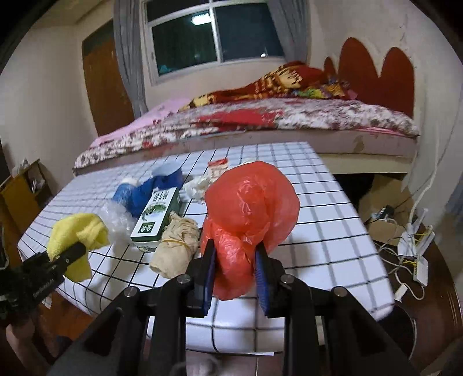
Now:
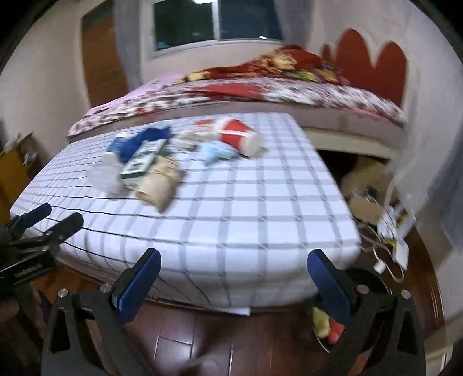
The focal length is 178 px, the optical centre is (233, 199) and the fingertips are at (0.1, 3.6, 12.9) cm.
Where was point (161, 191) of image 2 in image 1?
[179, 267]
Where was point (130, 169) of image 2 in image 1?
[140, 231]
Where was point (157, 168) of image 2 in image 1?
[172, 234]
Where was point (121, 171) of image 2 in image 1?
[131, 232]
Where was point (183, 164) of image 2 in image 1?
[200, 220]
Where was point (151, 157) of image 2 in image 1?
[163, 214]
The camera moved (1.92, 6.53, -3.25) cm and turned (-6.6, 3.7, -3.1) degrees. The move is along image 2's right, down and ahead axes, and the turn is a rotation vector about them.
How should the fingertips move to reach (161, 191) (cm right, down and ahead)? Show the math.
In image 1: (179, 267)
Lens distortion: too large to triangulate
Depth ≈ 23.1 cm
Right of the camera ≈ -9.9 cm
Down from the camera ≈ -1.1 cm
Offset = (right, down, depth) − fingertips = (-9.9, -1.1, 23.1) − (0.1, 3.6, 12.9) = (-10.0, -4.7, 10.2) cm
Is that point where the fingertips would close? no
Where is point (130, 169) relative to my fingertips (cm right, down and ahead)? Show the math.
In image 1: (140, 231)
Lens distortion: too large to triangulate
Depth ≈ 27.1 cm
Right of the camera ≈ -18.0 cm
Down from the camera ≈ -5.3 cm
Offset = (right, down, depth) − fingertips = (-18.0, -5.3, 27.1) − (0.1, 3.6, 12.9) = (-18.1, -8.9, 14.2) cm
Is that point where the fingertips would close? no
